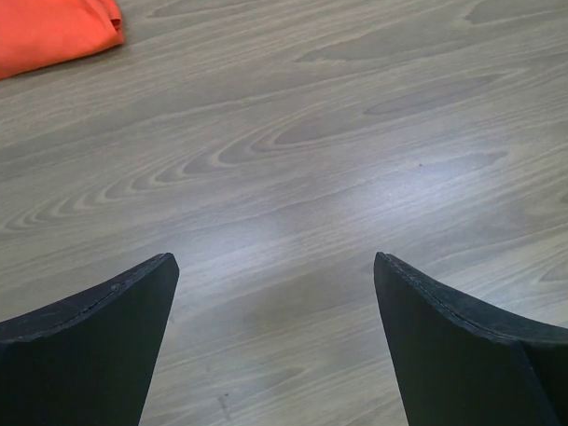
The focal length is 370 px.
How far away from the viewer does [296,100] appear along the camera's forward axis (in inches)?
14.46

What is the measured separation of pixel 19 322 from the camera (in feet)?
0.259

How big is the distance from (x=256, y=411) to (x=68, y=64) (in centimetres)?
37.9

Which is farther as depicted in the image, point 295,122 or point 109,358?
point 295,122

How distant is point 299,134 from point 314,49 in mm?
93

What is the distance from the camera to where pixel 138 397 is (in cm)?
11.2

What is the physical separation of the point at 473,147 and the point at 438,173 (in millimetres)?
47

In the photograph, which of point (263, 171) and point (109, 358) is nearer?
point (109, 358)

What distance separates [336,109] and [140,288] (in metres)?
0.300

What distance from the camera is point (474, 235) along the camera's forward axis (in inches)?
13.85

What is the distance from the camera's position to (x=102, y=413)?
0.295ft

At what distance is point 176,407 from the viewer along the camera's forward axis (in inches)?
12.60

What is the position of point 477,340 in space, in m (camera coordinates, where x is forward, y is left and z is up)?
(0.068, -0.037, -0.024)

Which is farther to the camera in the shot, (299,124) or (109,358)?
(299,124)

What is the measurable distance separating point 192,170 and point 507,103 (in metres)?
0.328

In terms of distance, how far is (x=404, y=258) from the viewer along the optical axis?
346 mm

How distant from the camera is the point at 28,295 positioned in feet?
1.086

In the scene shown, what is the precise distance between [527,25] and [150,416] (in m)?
0.542

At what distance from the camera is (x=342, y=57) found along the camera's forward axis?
376 millimetres

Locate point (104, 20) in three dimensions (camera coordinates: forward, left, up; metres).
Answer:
(0.342, 0.167, 0.180)

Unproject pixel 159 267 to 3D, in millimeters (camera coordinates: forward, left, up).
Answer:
(130, 44, -19)
